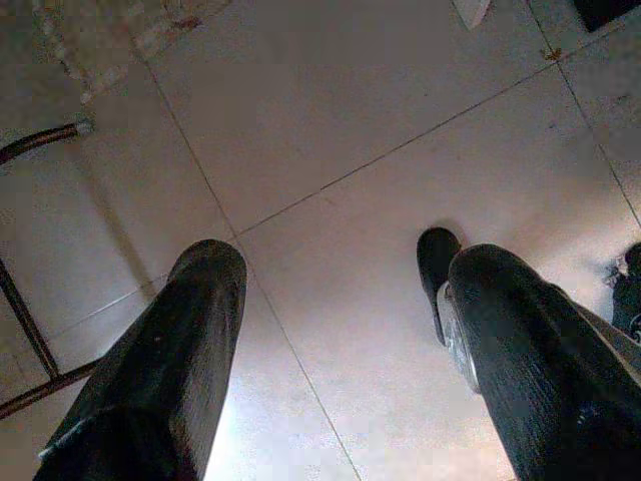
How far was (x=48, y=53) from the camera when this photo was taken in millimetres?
782

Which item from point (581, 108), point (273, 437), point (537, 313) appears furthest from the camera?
point (273, 437)

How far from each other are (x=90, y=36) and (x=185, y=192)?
35.6cm

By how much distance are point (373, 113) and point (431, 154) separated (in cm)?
11.5

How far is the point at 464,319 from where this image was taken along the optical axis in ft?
0.32

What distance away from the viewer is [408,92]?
64.2 cm

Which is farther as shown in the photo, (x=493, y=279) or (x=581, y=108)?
(x=581, y=108)

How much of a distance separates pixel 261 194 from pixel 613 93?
0.56 metres

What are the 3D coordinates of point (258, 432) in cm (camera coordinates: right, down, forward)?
(-12.7, 36.4, 75.4)

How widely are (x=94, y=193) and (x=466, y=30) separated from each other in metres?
0.72

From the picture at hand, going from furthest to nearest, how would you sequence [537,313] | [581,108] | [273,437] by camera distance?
[273,437] → [581,108] → [537,313]

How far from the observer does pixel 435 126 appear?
63.9cm

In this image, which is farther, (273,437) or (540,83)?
(273,437)

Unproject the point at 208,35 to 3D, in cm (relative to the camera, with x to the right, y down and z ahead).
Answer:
(-20.6, -35.4, 70.2)

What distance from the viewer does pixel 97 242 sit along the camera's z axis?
0.78m

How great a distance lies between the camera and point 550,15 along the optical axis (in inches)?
23.55

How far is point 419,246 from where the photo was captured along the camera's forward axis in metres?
0.65

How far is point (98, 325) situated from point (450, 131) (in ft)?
2.46

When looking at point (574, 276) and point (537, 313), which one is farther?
point (574, 276)

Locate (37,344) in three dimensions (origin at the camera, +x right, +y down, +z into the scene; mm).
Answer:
(-600, 219, 828)

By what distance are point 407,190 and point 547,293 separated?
592 millimetres

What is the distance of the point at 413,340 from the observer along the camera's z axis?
0.68 meters

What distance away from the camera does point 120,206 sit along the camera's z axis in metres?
0.76
